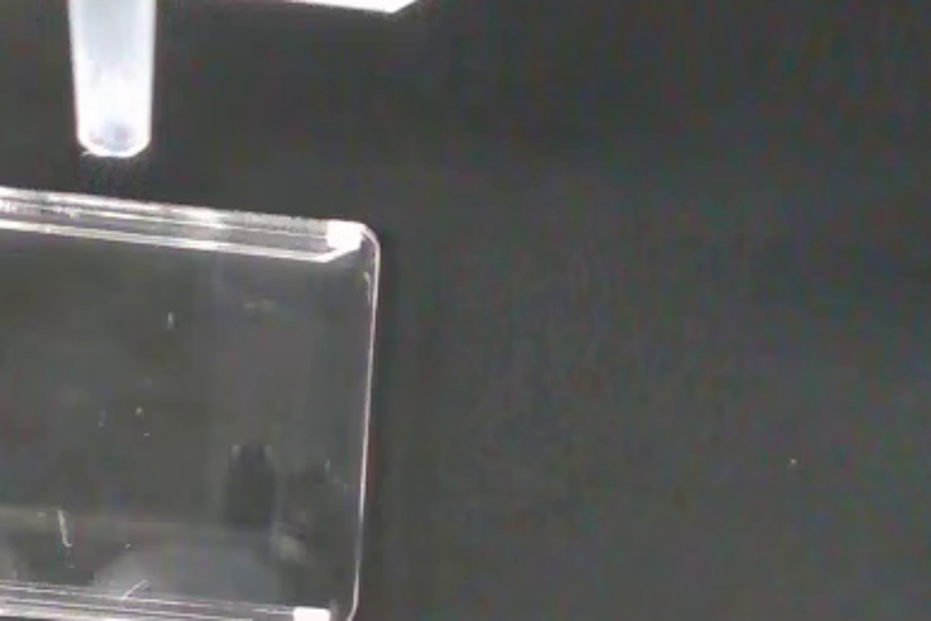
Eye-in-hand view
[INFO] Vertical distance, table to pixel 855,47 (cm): 0.0
